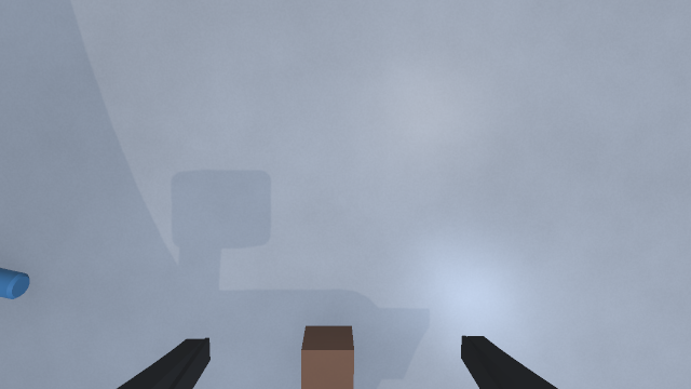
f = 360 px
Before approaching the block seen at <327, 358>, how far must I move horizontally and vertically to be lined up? 0.1 in left and 0.4 in down
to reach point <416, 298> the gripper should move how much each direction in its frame 1.2 in right, 0.1 in up and 1.2 in forward
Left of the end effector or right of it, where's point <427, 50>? right
